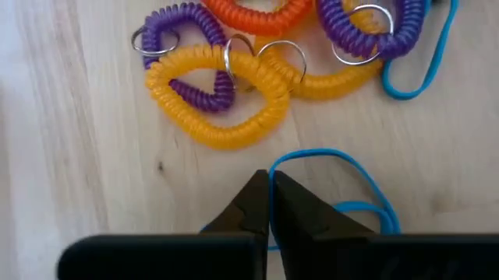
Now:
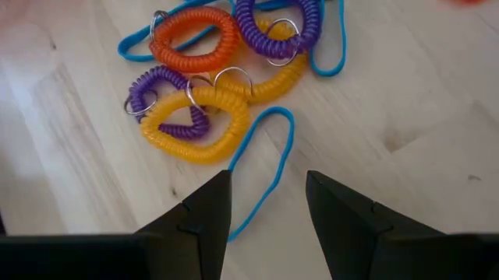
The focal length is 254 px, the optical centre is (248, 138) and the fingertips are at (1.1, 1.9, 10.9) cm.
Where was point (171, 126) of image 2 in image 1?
[185, 86]
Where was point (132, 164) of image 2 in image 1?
[119, 114]
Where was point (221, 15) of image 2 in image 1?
out of view
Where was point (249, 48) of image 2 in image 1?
[321, 27]
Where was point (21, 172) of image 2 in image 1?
out of view
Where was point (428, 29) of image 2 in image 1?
out of view
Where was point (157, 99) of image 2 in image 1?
[177, 46]
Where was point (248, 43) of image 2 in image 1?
[322, 20]
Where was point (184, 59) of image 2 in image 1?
[233, 8]
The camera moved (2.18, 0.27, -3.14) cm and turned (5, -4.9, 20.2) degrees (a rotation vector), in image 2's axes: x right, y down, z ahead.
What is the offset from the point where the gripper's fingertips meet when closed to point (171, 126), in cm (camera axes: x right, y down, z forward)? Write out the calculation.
Match in image 1: (185, 86)
Lens distortion: small
With the camera's turn undone = (185, 86) rotated by (-5, 4.9, -20.2) degrees = (198, 129)
Parallax in x = 198 − 171 = 27 px
Pixels from centre = 198 − 248 = -50 px
Depth = (focal length × move right − pixels from centre × move ahead) ÷ parallax = (254 × 2.18 − (-50) × (-3.14)) ÷ 27 = (553.72 − 157) ÷ 27 = 396.72 ÷ 27 = 14.7 cm
Right of the camera = (x − centre x) × depth ÷ focal length = (171 − 248) × 14.7 ÷ 254 = -4.5 cm
Down from the camera = (y − centre y) × depth ÷ focal length = (126 − 138) × 14.7 ÷ 254 = -0.7 cm
Offset = (right, down, depth) − fingertips = (-4.5, -0.7, 14.7) − (1.1, 1.9, 10.9) = (-5.6, -2.6, 3.8) cm
If I closed now, would that point be between the fingertips? no
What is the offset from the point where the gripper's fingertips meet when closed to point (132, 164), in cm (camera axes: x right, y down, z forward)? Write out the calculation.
Match in image 1: (119, 114)
Lens distortion: small
With the camera's turn undone = (119, 114) rotated by (-5, 4.9, -20.2) degrees = (148, 177)
Parallax in x = 148 − 132 = 16 px
Pixels from centre = 148 − 248 = -100 px
Depth = (focal length × move right − pixels from centre × move ahead) ÷ parallax = (254 × 2.18 − (-100) × (-3.14)) ÷ 16 = (553.72 − 314) ÷ 16 = 239.72 ÷ 16 = 15.0 cm
Right of the camera = (x − centre x) × depth ÷ focal length = (132 − 248) × 15.0 ÷ 254 = -6.9 cm
Down from the camera = (y − centre y) × depth ÷ focal length = (164 − 138) × 15.0 ÷ 254 = 1.5 cm
Offset = (right, down, depth) − fingertips = (-6.9, 1.5, 15.0) − (1.1, 1.9, 10.9) = (-8.0, -0.4, 4.1) cm
If I closed now, would that point be between the fingertips? no
